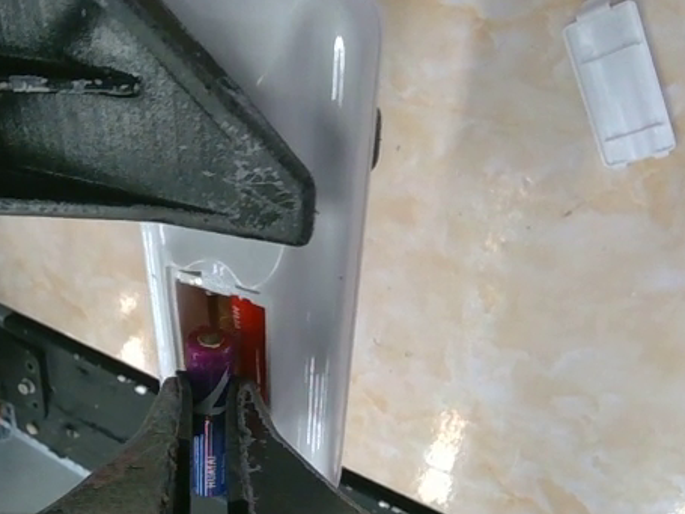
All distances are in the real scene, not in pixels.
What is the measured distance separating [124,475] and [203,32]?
6.9 centimetres

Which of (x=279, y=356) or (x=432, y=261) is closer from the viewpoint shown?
(x=279, y=356)

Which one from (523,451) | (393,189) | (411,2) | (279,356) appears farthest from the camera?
(523,451)

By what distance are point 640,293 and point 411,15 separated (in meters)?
0.15

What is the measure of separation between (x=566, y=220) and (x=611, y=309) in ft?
0.14

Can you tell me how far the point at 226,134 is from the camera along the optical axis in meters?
0.10

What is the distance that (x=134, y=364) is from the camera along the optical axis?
441 mm

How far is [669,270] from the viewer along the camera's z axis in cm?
27.7

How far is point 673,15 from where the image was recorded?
9.72 inches

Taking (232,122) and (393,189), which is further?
(393,189)

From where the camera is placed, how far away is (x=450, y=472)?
14.08 inches

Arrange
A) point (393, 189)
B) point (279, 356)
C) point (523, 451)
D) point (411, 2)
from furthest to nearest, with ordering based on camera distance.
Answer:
point (523, 451)
point (393, 189)
point (411, 2)
point (279, 356)

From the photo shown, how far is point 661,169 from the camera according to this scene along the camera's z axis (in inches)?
10.44

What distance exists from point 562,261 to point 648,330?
0.143 feet

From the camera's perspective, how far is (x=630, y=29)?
0.825ft

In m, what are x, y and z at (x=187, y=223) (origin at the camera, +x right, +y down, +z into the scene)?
(-0.027, -0.006, 0.111)

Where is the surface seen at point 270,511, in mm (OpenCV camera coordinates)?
(-8, 29, 73)

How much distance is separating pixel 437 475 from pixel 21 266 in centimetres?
32.5

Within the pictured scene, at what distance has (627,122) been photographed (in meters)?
0.26

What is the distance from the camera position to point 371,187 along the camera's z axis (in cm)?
31.6

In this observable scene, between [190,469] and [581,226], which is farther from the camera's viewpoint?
[581,226]

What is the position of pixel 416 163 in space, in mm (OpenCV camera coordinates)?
(31, -41, 303)

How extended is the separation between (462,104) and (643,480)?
18.7 centimetres
